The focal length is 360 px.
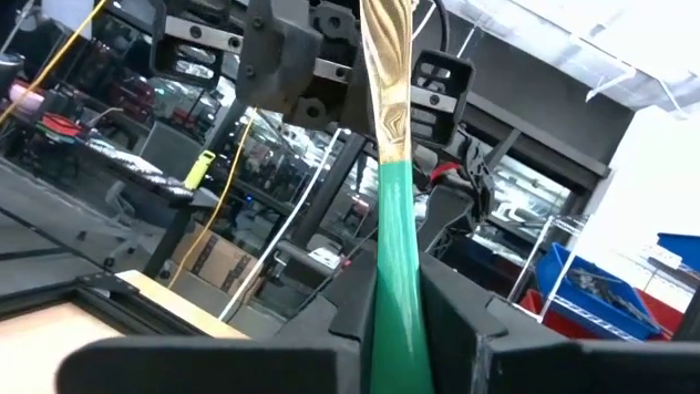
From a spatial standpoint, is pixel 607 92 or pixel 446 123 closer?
pixel 446 123

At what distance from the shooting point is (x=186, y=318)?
0.570 metres

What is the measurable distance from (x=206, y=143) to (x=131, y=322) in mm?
2917

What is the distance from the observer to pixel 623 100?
3.153 meters

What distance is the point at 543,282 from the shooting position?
207.0cm

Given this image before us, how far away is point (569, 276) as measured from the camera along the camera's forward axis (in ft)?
6.714

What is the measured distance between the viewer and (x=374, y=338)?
0.083m

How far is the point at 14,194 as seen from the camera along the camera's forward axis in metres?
2.709

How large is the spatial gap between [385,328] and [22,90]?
227.4 centimetres

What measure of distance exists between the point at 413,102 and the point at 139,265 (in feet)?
9.694

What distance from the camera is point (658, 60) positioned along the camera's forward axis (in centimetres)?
257.3

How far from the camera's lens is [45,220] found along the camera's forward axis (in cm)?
257.6

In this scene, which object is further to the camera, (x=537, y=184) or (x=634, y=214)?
(x=537, y=184)

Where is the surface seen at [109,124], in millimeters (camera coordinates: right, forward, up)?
(-1847, 2755, 556)

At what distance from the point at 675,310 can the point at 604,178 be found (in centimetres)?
148.2

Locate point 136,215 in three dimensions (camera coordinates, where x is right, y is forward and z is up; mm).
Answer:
(-1696, 2856, -146)

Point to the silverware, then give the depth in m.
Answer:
(394,252), 0.093 m
